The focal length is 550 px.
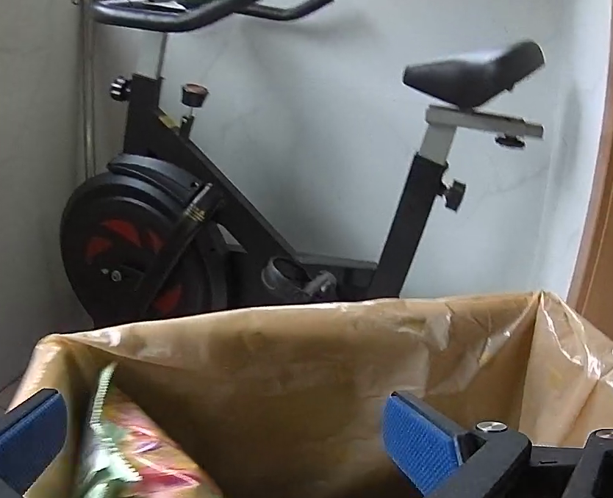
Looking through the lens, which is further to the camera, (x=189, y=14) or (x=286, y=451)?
(x=189, y=14)

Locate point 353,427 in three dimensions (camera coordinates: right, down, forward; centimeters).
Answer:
(2.8, 9.9, 29.7)

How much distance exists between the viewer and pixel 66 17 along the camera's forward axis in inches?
47.91

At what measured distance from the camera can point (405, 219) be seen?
964mm

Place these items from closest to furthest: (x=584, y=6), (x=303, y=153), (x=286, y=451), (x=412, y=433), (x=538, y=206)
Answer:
(x=412, y=433) < (x=286, y=451) < (x=584, y=6) < (x=538, y=206) < (x=303, y=153)

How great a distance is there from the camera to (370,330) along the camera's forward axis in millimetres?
284

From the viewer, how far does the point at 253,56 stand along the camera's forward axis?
122.6cm

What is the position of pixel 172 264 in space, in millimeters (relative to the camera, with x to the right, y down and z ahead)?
(-281, 33, 1137)

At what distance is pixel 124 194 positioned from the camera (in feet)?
3.68

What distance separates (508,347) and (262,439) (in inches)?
5.87

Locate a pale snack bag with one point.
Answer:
[145,491]

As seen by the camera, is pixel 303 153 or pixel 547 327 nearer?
pixel 547 327

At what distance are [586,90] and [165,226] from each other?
0.87 metres

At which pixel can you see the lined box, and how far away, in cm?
(306, 352), 28.1 cm

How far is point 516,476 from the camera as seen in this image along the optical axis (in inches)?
3.45

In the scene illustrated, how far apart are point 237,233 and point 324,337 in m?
0.84

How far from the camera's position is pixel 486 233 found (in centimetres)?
119.7

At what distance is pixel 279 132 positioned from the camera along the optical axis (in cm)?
128.1

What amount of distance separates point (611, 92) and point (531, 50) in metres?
0.27
